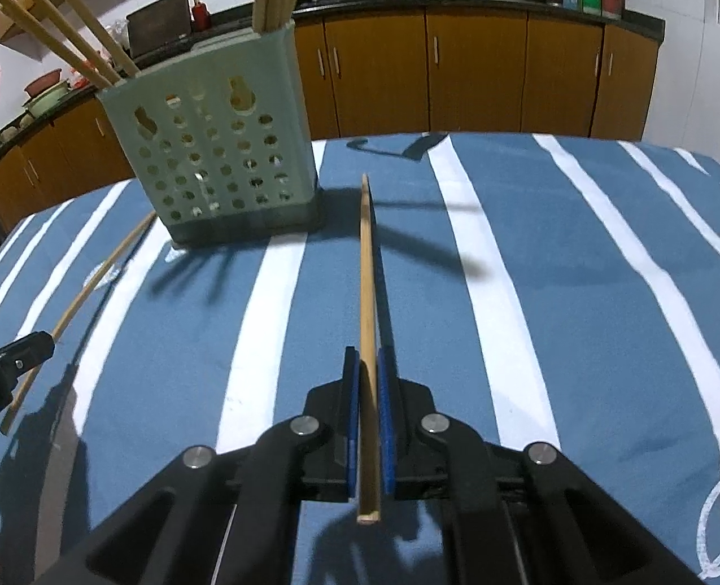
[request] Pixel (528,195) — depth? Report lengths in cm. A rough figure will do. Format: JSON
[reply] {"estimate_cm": 26}
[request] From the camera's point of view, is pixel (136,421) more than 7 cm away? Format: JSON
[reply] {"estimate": true}
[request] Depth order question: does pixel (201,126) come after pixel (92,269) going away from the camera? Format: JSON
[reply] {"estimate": false}
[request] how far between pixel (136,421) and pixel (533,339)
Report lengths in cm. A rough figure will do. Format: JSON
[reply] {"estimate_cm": 23}
